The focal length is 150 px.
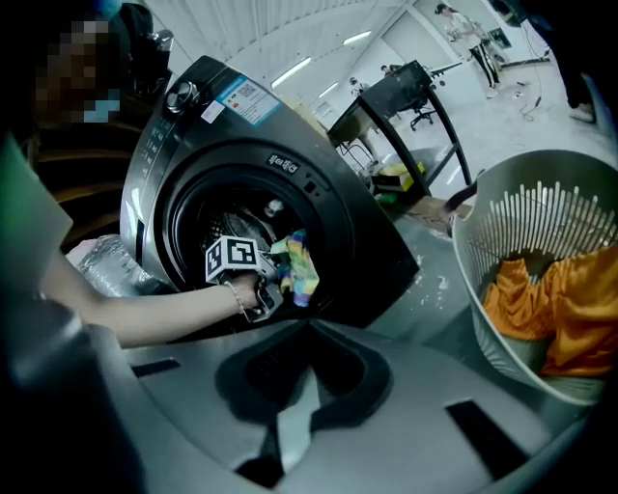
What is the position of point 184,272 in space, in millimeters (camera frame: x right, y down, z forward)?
(-345, 66, 320)

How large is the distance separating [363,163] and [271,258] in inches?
43.71

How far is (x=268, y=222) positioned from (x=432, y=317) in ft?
2.613

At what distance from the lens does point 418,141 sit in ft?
4.999

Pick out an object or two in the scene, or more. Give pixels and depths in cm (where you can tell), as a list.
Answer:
- basket (501, 203)
- dark washing machine (318, 192): 27.1 cm
- cloth (297, 266)

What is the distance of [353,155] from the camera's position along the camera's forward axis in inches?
38.64

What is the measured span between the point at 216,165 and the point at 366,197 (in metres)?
0.304

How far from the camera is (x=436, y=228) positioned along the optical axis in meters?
0.474

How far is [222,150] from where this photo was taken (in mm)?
208

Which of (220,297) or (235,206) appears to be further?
(235,206)

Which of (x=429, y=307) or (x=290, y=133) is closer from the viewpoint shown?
(x=290, y=133)

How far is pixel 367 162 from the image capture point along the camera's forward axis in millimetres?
998

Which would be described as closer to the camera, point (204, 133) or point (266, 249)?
point (204, 133)

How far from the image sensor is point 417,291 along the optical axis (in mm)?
406

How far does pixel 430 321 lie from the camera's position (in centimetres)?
32.3

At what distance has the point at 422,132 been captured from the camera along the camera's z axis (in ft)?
5.163

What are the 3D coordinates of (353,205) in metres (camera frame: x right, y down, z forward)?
(0.088, -0.088, 0.290)

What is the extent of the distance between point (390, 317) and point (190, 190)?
0.646 meters
